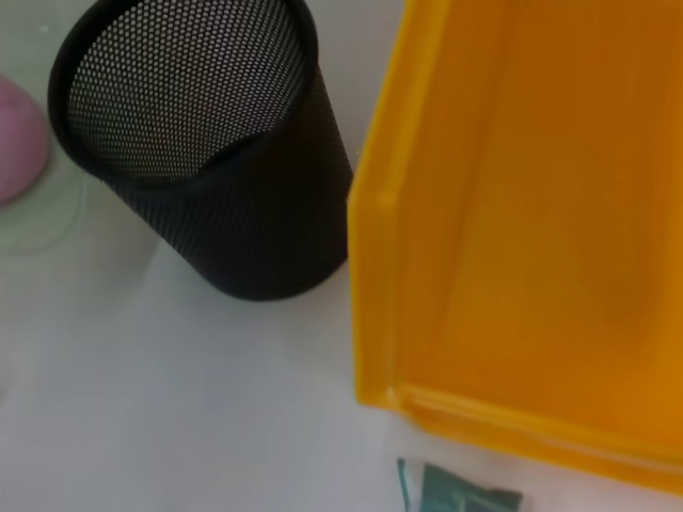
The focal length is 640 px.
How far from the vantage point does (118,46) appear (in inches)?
8.65

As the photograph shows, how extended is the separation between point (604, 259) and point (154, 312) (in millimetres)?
186

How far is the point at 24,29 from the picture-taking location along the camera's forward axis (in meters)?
0.346

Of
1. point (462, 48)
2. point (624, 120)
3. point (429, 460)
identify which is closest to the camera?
point (462, 48)

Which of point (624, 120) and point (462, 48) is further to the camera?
point (624, 120)

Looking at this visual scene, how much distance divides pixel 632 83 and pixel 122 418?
255mm

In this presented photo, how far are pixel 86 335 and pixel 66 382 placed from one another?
0.81 inches

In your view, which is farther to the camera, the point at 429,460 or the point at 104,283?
the point at 104,283

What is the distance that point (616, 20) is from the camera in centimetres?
29.4

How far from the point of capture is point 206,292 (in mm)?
277

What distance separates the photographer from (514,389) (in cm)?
24.0

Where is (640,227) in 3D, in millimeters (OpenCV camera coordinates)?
(115, -12, 256)

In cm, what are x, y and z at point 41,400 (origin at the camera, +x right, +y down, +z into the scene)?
(-12.7, 5.9, 26.9)

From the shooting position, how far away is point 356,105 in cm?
30.4

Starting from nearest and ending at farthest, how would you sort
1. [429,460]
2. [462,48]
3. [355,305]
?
[355,305] → [462,48] → [429,460]

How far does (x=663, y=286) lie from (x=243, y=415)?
16.7 centimetres

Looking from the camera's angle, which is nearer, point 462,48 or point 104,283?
point 462,48

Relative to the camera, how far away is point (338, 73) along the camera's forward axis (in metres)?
0.313

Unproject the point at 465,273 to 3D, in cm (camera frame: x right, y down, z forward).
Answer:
(4.7, 0.6, 26.0)

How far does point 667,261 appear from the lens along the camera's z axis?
0.249m

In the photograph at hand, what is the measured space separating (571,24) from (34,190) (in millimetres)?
261

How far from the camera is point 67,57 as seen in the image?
20.6cm

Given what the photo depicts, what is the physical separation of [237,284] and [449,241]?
0.277ft
